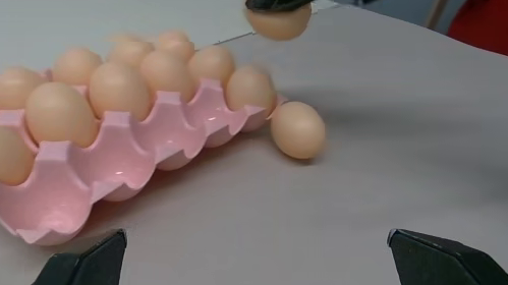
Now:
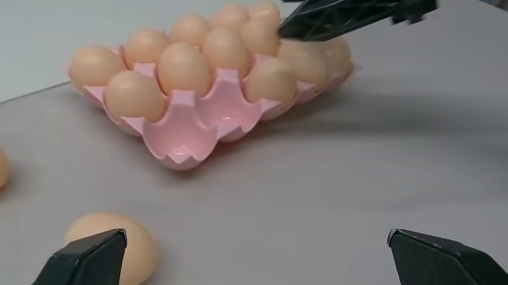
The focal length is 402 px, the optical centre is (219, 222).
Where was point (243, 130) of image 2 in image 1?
[133, 187]
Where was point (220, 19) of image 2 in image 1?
[118, 53]
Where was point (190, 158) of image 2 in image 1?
[52, 232]
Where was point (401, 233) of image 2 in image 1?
on the gripper
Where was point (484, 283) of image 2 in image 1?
on the gripper
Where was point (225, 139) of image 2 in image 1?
[112, 200]
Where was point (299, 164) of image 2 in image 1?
[212, 223]
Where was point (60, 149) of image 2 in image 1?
out of view
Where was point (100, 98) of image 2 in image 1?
out of view
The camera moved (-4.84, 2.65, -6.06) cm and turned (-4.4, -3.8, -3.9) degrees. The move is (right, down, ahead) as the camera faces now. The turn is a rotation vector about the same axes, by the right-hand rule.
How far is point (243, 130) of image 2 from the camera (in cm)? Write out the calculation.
Match in image 1: (133, 187)
Lens distortion: small
Without the rotation = (133, 187) rotated by (4.4, 3.8, 3.9) degrees = (163, 151)
Disparity in x = 163 - 243 = -80 px
Pixels from centre = 163 - 219 = -56 px
Depth = (focal length * move right - pixels from centre * move ahead) / disparity = (402 * (-4.84) - (-56) * (-6.06)) / (-80) = (-1945.68 - 339.36) / (-80) = -2285.04 / (-80) = 28.6 cm
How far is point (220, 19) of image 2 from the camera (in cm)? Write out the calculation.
Match in image 1: (118, 53)
Lens distortion: small
Without the rotation = (118, 53) rotated by (4.4, 3.8, 3.9) degrees = (156, 12)
Disparity in x = 156 - 220 = -64 px
Pixels from centre = 156 - 219 = -63 px
Depth = (focal length * move right - pixels from centre * move ahead) / disparity = (402 * (-4.84) - (-63) * (-6.06)) / (-64) = (-1945.68 - 381.78) / (-64) = -2327.46 / (-64) = 36.4 cm
